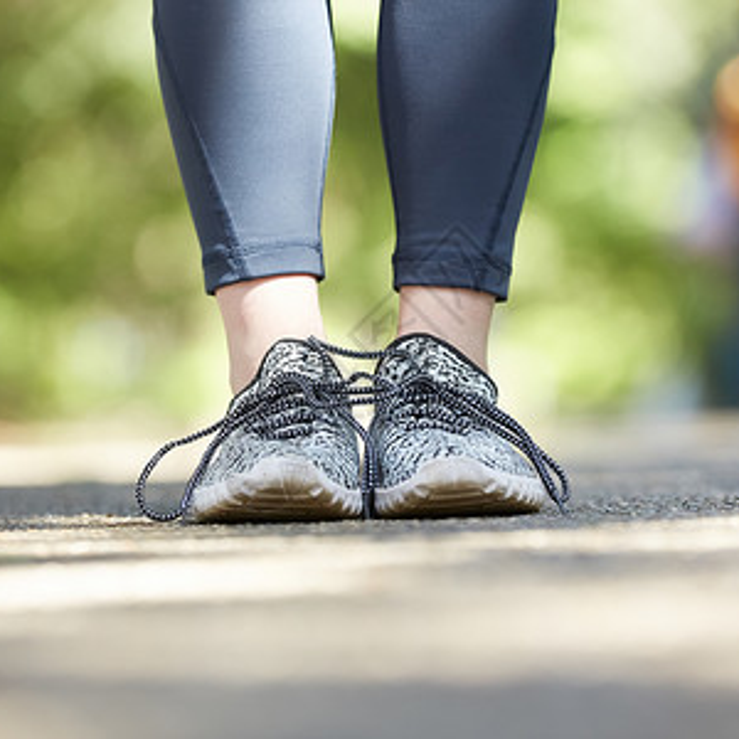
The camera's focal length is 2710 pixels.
Q: Please tell me how long the pair of running shoes at pixel (358, 461) is. Answer in m.
A: around 0.25 meters
Q: Depth estimate for the shoe sole at pixel (277, 496), please. Answer in m.
A: around 1.57 meters
